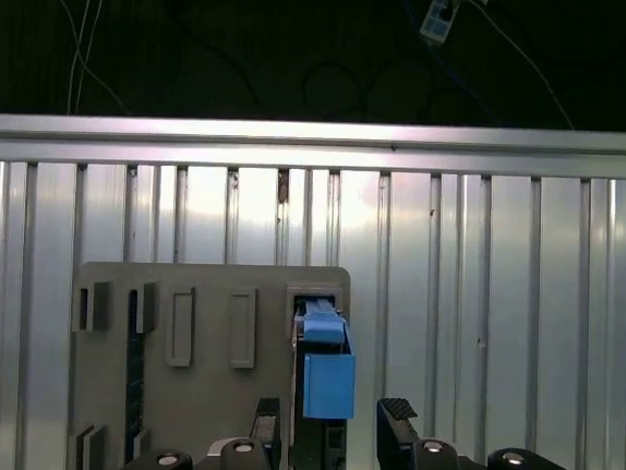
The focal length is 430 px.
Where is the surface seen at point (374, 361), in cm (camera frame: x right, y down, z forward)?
(4.8, 9.8, 33.4)

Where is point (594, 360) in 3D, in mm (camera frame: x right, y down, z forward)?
(222, 99, 338)

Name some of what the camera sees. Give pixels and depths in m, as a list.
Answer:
- holder [195,375]: 0.321 m

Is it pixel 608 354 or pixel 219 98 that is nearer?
pixel 608 354

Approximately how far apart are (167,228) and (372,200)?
0.162 metres

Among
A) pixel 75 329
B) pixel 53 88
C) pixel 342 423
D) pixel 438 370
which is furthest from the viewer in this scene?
pixel 53 88

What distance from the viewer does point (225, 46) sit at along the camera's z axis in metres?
1.196

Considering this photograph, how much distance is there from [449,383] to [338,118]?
0.963m

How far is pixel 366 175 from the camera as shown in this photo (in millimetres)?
343

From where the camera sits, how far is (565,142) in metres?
0.344

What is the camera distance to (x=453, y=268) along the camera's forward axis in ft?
1.117

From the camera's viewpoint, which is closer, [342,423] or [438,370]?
[342,423]

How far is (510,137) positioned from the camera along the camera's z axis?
1.131 feet

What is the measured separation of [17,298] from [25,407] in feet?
0.282

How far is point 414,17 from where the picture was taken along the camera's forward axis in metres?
1.208

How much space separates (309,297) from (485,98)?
3.633ft

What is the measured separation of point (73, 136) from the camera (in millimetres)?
337

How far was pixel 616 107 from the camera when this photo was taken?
4.008 ft
